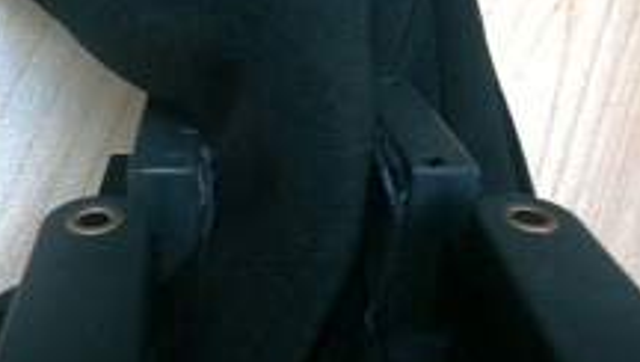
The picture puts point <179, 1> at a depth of eight centimetres.
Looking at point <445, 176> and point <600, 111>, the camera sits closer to point <445, 176>.
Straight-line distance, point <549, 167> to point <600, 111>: two centimetres.
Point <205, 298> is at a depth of eight centimetres.
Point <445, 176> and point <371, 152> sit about one centimetre from each other.
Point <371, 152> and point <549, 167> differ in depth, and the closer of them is point <371, 152>.
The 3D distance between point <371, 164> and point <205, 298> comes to three centimetres.
